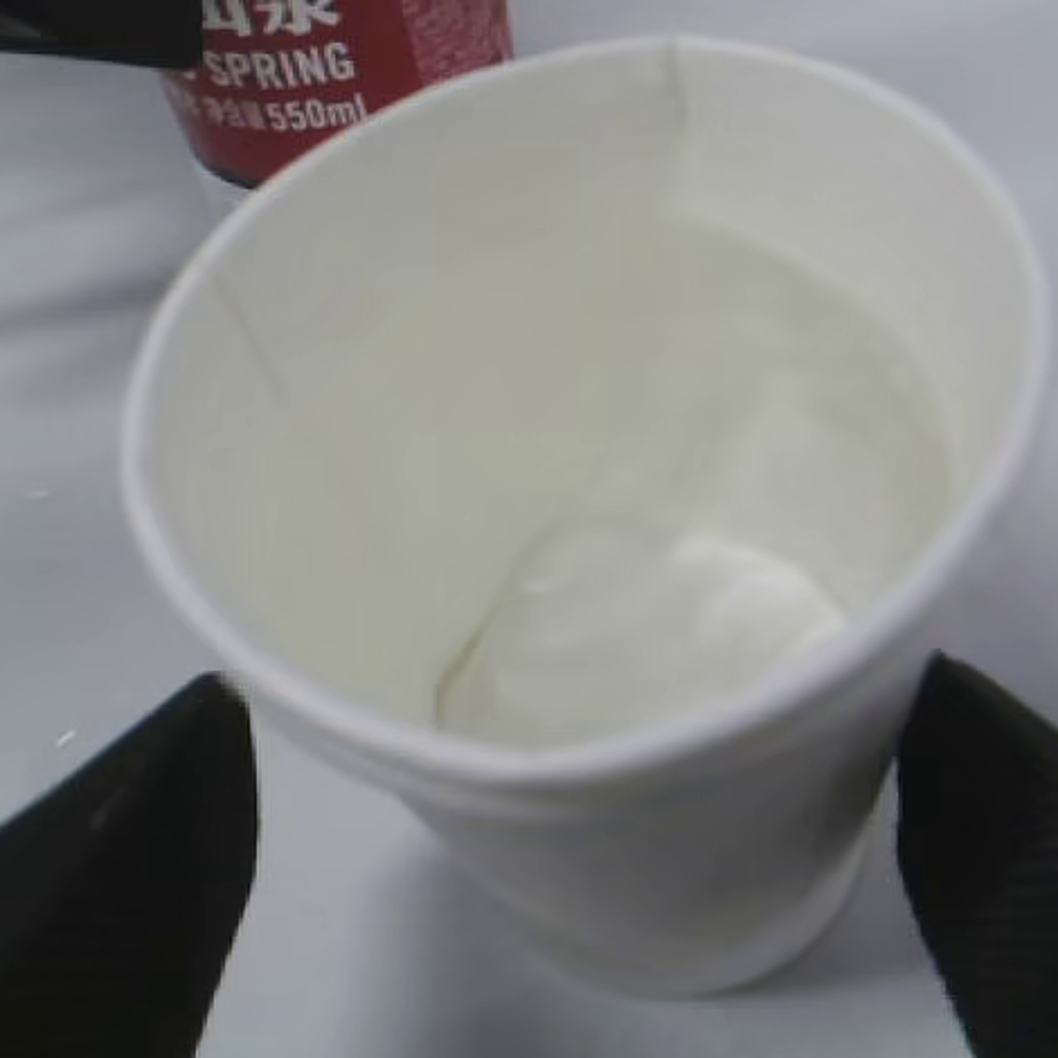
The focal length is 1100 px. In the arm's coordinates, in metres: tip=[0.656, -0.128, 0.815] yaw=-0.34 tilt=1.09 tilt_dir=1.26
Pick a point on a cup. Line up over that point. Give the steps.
Cup: pixel (604, 541)
Going straight down, the gripper lands at: (584, 858)
Offset right in the picture ~ 0.004 m
Offset up in the picture ~ 0.040 m
Picture right, in the arm's axes = (cos(yaw), sin(yaw)) = (cos(-0.34), sin(-0.34)) = (0.943, -0.333)
Picture up, in the arm's axes = (-sin(yaw), cos(yaw)) = (0.333, 0.943)
Move = offset right * picture right + offset up * picture up = 0.004 * (0.943, -0.333) + 0.040 * (0.333, 0.943) = (0.017, 0.036) m
New position = tip + move = (0.656, -0.128) + (0.017, 0.036) = (0.673, -0.092) m
Length of the move = sqrt(0.017**2 + 0.036**2) = 0.040 m
Already lined up (within 0.02 m)? 0.040 >= 0.02, so no
